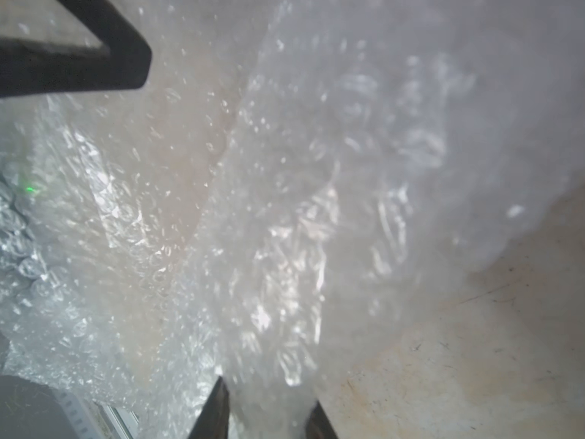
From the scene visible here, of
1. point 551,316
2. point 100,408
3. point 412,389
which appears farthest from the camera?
point 100,408

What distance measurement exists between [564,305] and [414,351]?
67mm

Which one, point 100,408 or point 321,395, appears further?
point 100,408

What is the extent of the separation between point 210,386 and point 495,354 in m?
0.15

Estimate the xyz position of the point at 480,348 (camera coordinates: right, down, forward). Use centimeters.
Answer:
(9.5, 6.2, 14.1)

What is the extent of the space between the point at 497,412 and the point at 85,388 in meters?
0.32

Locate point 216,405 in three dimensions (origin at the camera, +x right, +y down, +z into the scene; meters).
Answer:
(-0.023, 0.052, 0.072)

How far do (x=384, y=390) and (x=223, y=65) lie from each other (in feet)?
0.65

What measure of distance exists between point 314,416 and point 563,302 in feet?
0.43

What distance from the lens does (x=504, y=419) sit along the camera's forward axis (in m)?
0.14

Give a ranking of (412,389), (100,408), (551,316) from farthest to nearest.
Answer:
(100,408)
(412,389)
(551,316)

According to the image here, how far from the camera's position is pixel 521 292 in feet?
0.43

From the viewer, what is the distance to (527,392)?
0.455 ft

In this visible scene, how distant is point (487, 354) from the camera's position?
0.460ft

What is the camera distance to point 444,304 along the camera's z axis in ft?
0.46

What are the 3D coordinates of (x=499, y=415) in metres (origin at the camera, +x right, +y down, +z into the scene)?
(0.108, 0.096, 0.144)

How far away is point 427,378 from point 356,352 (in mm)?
39

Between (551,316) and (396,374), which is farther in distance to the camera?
(396,374)

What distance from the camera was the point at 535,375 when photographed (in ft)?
0.45

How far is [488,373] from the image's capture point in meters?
0.14

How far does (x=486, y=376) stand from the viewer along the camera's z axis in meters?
0.14

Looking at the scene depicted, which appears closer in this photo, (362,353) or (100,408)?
(362,353)

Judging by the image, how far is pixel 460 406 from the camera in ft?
0.49
